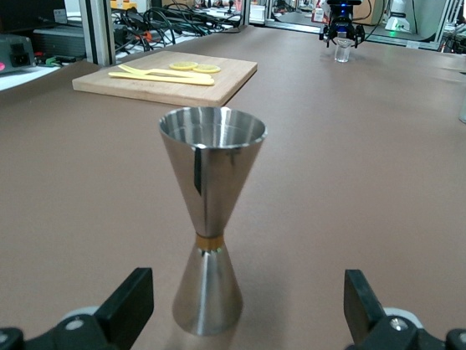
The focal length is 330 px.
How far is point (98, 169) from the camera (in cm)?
31.4
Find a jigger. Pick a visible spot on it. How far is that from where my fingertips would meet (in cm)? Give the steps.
Where the fingertips would meet: pixel (250, 275), depth ≈ 16.4 cm
Jigger: pixel (214, 177), depth ≈ 13.4 cm
Ahead = object depth − fingertip depth = 13.4 − 16.4 = -3.0 cm
Right of the fingertips ≈ -1.3 cm
Down from the fingertips ≈ -5.2 cm
Straight-line distance = √(ahead² + right² + down²) = √((-3.0)² + (-1.3)² + (-5.2)²) = 6.1 cm
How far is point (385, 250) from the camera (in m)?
0.254
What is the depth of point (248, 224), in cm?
26.4
